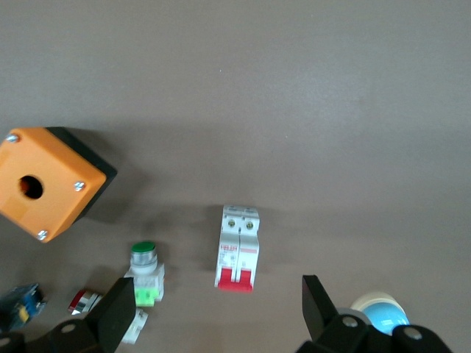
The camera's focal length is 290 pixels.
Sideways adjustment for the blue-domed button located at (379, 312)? right 17.3 cm
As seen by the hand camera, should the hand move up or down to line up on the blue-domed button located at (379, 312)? down
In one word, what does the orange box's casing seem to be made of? Plastic
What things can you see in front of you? Orange box, circuit breaker, green-topped part, blue-domed part, small electrical parts
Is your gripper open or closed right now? My gripper is open.
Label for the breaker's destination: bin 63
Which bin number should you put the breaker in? It should go in bin 63.
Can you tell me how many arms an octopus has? Eight arms
